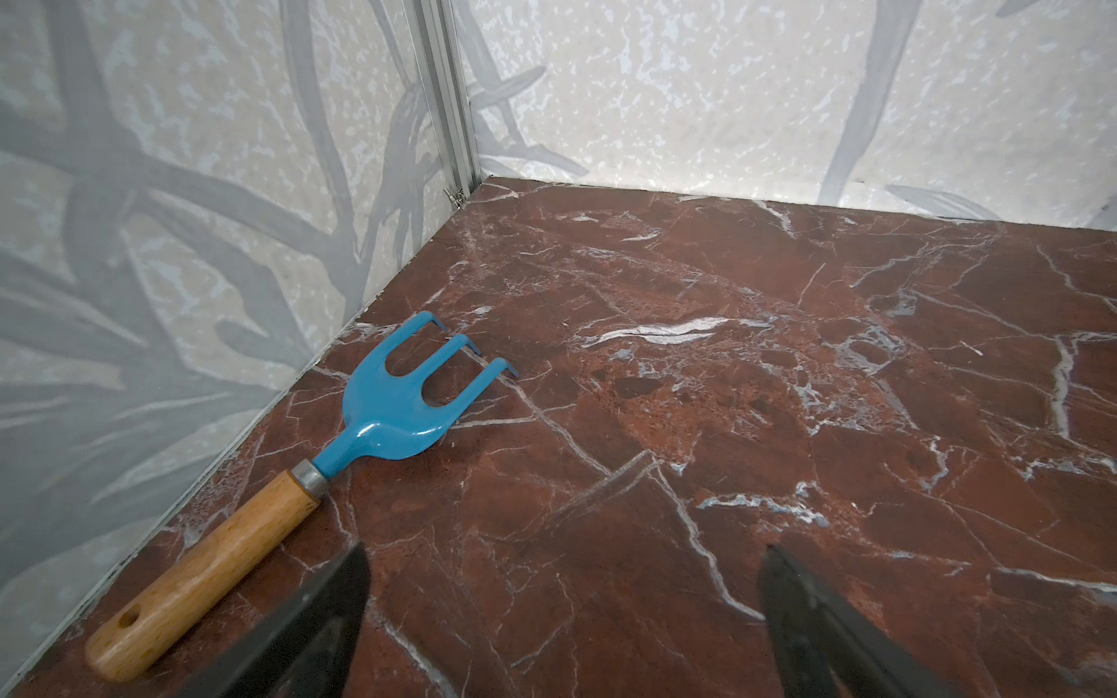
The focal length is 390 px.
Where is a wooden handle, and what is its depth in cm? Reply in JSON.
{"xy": [134, 638], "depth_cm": 14.5}
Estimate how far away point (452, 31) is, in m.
0.386
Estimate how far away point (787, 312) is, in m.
0.266
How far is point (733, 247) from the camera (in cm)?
32.1
